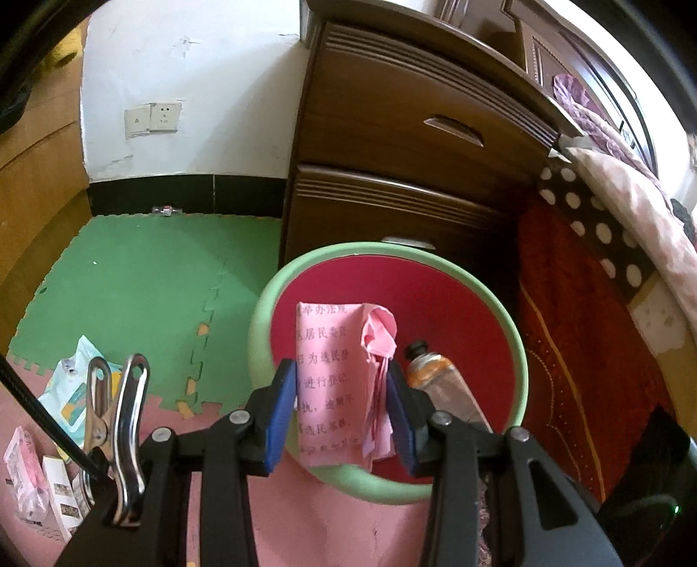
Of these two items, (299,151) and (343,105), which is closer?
(343,105)

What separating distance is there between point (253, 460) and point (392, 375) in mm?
64

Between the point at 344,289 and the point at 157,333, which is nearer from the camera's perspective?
the point at 344,289

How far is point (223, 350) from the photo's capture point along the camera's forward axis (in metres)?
0.428

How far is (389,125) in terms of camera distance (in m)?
0.271

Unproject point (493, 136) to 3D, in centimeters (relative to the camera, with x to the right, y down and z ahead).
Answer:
(22.1, -22.9, 27.8)

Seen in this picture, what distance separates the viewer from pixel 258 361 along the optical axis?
0.152 metres

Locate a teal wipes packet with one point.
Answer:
(73, 388)

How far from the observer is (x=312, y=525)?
10.50 inches

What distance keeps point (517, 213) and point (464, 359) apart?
0.307 m

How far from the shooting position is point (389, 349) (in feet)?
0.375

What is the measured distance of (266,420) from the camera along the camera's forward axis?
74 millimetres

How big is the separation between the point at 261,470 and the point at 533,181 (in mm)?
516

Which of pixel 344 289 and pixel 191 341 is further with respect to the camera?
pixel 191 341

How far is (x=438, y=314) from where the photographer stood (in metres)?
0.303

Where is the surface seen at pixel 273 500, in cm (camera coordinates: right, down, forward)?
(-8.8, 27.9, 28.3)

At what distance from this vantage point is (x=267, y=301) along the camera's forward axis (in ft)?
0.609

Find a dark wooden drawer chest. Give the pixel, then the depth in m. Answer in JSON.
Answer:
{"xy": [413, 144], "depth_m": 0.292}

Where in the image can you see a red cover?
(579, 305)

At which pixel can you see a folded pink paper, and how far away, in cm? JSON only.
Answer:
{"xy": [331, 379], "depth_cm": 11.9}

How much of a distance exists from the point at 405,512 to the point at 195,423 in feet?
1.137
